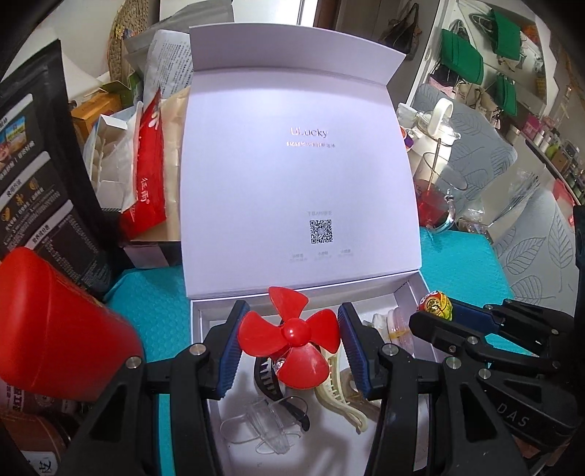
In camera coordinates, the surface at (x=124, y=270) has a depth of 207 mm.
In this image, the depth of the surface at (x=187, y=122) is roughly 158 mm.
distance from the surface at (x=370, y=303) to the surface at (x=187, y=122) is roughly 258 mm
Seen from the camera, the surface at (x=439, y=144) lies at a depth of 275 mm.
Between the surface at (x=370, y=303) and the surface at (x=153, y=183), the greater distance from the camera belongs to the surface at (x=370, y=303).
